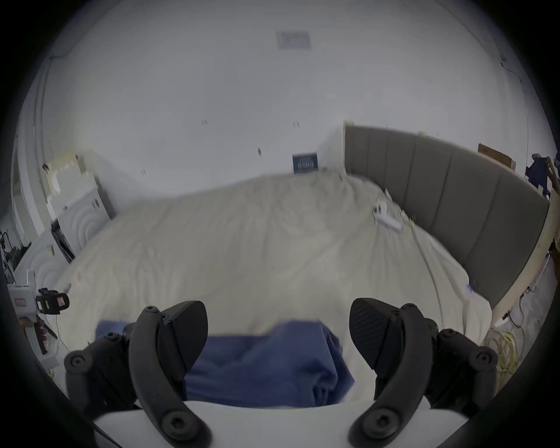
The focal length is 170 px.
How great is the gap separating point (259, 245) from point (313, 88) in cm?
106.1

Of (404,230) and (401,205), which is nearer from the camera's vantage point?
(404,230)

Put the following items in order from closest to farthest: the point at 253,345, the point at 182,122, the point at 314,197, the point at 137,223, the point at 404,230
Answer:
the point at 253,345 < the point at 404,230 < the point at 314,197 < the point at 137,223 < the point at 182,122

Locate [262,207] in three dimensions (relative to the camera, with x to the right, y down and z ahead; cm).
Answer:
(-7.5, -7.4, 71.0)

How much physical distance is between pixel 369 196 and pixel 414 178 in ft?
0.734

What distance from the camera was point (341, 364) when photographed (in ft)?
0.668

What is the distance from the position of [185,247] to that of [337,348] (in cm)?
56.4

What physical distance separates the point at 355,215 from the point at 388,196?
0.682 feet

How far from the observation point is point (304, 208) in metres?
0.647

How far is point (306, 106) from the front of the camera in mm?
914

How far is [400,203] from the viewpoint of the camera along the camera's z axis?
531mm

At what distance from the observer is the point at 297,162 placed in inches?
44.35

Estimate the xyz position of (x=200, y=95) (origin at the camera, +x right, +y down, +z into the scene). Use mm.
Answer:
(-526, -851, 796)

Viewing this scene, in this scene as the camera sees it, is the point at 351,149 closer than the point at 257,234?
No

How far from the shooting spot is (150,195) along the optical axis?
1.121 metres

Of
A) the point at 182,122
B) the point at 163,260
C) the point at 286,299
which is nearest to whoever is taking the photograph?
the point at 286,299

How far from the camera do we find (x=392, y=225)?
46.6 centimetres

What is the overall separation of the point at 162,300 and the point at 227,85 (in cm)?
119.3

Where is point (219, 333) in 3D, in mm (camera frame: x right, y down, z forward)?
(-129, 232, 289)

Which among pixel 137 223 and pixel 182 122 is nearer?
pixel 137 223

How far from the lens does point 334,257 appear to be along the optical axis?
1.381 feet

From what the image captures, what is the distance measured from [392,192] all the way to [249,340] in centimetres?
70.1

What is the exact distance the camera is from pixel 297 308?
0.325 metres
